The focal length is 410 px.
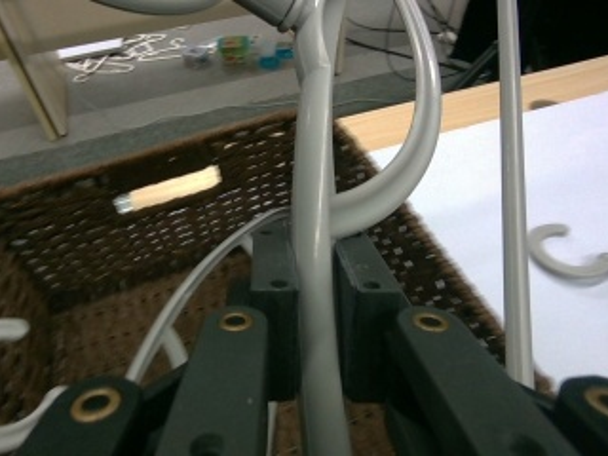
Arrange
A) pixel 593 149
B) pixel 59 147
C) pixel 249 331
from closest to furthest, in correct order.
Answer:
pixel 249 331 → pixel 593 149 → pixel 59 147

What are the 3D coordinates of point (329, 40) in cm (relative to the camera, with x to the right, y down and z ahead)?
(0.8, -6.2, 13.6)

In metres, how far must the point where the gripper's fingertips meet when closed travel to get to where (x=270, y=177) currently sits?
0.238

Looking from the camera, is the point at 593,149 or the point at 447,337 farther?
the point at 593,149

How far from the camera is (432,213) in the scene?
1.334 feet

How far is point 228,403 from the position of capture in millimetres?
53

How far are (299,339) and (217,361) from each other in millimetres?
31

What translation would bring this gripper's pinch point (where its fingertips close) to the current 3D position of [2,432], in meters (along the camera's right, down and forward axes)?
(-0.138, 0.086, 0.061)

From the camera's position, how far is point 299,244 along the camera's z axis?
3.79 inches

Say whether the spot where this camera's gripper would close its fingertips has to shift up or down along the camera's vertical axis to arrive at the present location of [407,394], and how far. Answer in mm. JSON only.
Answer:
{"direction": "down", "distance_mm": 22}

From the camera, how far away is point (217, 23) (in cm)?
221.0

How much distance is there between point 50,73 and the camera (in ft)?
5.215

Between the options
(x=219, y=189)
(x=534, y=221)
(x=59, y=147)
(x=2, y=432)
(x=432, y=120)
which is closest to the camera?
(x=432, y=120)

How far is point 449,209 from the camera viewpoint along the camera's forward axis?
1.346 ft

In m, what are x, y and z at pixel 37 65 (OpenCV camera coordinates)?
(-0.995, -0.607, 1.445)

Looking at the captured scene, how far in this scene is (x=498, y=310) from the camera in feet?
1.112

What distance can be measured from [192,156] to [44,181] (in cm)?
10.1

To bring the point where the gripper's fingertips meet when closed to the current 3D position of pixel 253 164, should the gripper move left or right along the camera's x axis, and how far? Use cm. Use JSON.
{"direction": "left", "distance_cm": 4.2}

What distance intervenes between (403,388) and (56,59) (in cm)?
214.1

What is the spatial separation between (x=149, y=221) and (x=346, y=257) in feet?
0.856

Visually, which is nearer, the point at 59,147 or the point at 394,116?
the point at 394,116

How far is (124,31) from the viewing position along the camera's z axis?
1.420 m

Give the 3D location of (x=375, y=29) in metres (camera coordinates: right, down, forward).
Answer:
(0.346, -0.976, 2.042)

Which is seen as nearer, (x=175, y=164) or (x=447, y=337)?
(x=447, y=337)

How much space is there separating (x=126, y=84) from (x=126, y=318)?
1.781 meters

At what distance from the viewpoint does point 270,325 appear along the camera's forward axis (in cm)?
7.9

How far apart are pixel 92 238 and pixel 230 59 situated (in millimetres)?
1822
